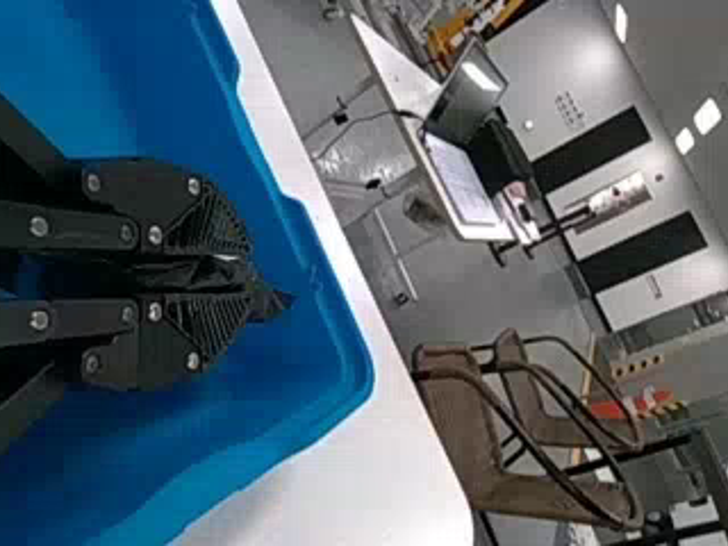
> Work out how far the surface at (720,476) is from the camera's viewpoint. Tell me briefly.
It's 1.29 m away.
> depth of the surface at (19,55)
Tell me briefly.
Looks like 0.28 m.
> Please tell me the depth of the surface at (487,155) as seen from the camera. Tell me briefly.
The camera is 1.40 m from the surface at (487,155).
